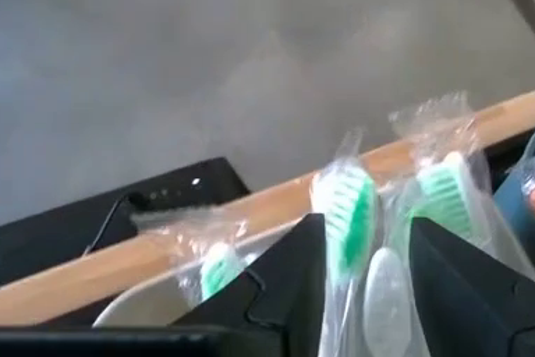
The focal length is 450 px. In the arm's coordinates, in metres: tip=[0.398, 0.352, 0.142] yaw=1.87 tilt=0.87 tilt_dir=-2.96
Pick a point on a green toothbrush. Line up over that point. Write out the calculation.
Green toothbrush: at (347, 276)
Going straight down, the gripper lands at: (350, 274)
Offset right in the picture ~ 0.000 m
Offset up in the picture ~ -0.001 m
Picture right, in the arm's axes = (cos(yaw), sin(yaw)) = (cos(1.87), sin(1.87)) = (-0.295, 0.956)
Picture up, in the arm's axes = (-sin(yaw), cos(yaw)) = (-0.956, -0.295)
Move = offset right * picture right + offset up * picture up = 0.000 * (-0.295, 0.956) + (-0.001) * (-0.956, -0.295) = (0.001, 0.000) m
Target = tip + move = (0.398, 0.352) + (0.001, 0.000) = (0.399, 0.352) m
Length of the move = sqrt(0.001**2 + 0.000**2) = 0.001 m
Lined up to begin with (within 0.02 m)? 0.001 < 0.02, so yes
